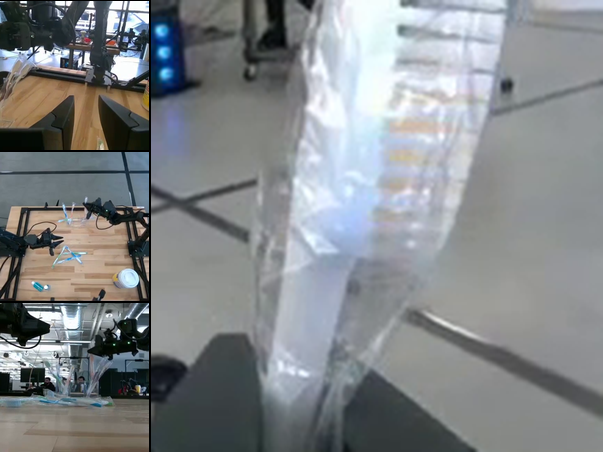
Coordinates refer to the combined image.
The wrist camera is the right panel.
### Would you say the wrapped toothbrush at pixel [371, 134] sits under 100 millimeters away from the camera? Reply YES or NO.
YES

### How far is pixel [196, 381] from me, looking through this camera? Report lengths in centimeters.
Approximately 8.9 centimeters

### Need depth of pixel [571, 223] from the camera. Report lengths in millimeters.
Approximately 3103 millimeters

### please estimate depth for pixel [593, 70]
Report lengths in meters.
Approximately 5.015 meters

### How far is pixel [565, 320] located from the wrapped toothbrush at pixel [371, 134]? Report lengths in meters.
Approximately 2.468 meters

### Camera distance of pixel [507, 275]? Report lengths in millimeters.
Approximately 2720 millimeters

